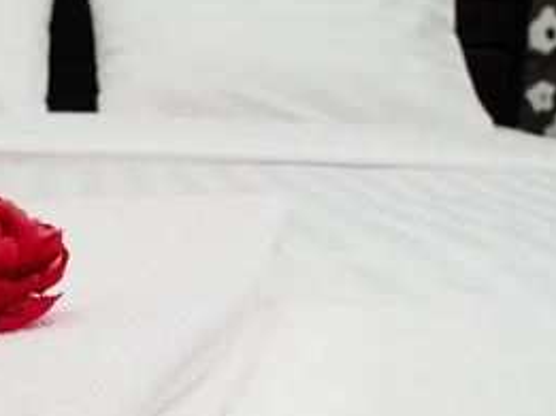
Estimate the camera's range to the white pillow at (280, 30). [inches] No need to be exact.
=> Around 111in
